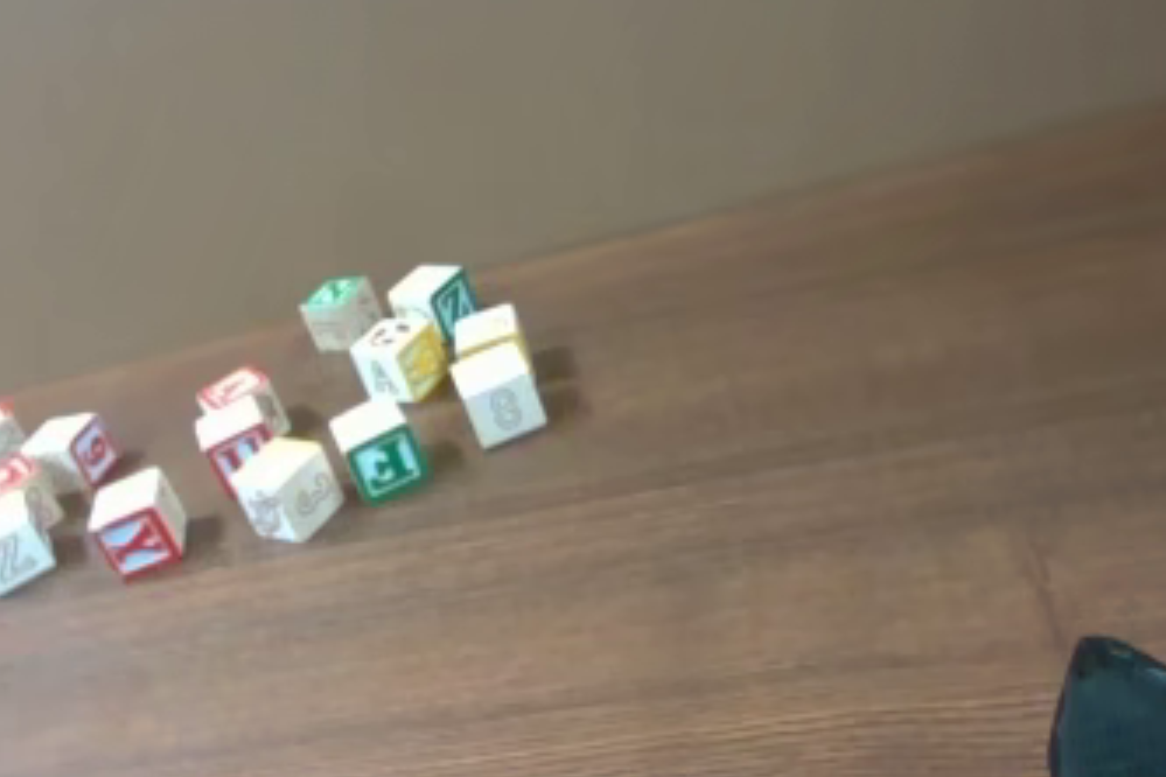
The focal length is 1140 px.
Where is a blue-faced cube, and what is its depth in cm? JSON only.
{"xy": [344, 309], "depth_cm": 60.8}
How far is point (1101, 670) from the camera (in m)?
0.088
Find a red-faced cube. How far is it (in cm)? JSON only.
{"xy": [134, 509], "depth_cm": 47.8}
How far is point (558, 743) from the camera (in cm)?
33.3
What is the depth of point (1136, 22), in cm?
55.8
